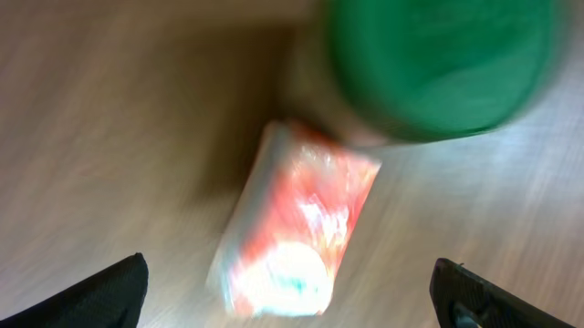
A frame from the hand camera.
Seen from the wrist camera, the red-orange snack packet is offset from the fingertips by 0.4 cm to the left.
To be level with the red-orange snack packet, the gripper must still advance 3.0 cm.
